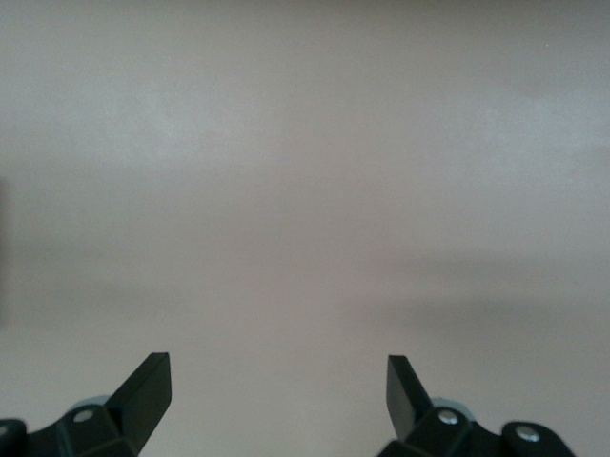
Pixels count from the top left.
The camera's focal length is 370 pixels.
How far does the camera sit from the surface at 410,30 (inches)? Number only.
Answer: 20.2
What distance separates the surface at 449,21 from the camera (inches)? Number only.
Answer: 20.1
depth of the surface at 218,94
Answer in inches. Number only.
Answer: 21.0
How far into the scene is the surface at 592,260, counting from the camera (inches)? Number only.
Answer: 21.7
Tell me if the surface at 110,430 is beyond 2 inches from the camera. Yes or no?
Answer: Yes.
